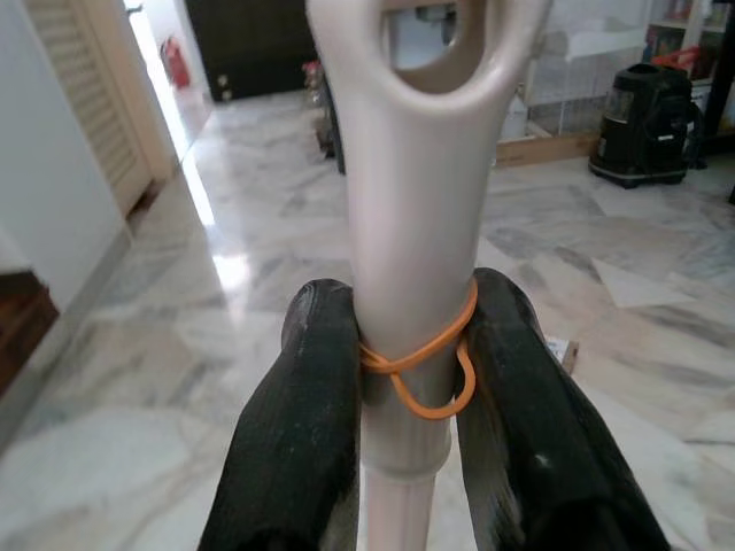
Find which of the spot at (193, 381) and the spot at (403, 356) lies farther from the camera.
Answer:
the spot at (193, 381)
What's nearer the camera in this picture, the spot at (688, 369) or the spot at (400, 294)?
Answer:
the spot at (400, 294)
How far does the camera sit from the spot at (248, 410)?
Answer:
about 2.6 inches
farther from camera: the spot at (114, 532) than the spot at (43, 417)? (Y/N)
Answer:
N
How far are the spot at (43, 417) and the spot at (688, 369) from each other?
Answer:
about 57.3 inches
